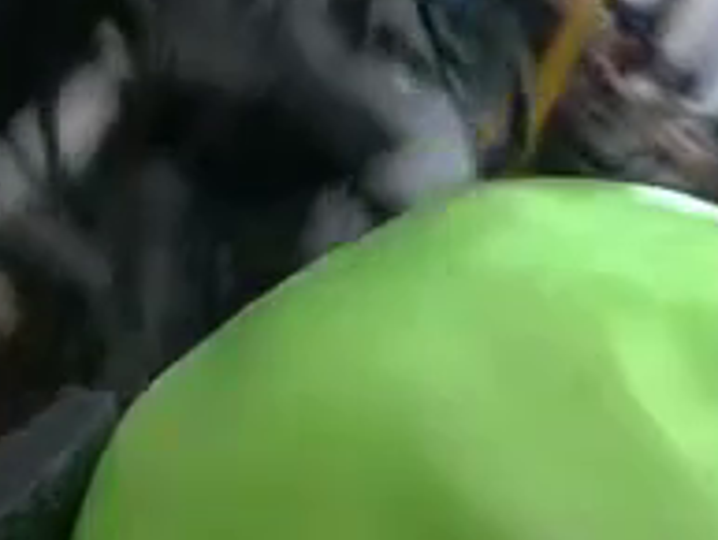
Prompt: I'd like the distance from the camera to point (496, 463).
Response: 0.069 m

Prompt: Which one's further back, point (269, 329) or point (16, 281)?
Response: point (16, 281)

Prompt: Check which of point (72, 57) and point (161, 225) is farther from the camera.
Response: point (72, 57)

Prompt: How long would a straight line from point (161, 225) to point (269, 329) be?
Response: 0.276 m

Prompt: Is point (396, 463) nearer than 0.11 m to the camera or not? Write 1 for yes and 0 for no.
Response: 1

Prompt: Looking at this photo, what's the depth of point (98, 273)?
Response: 0.342 m

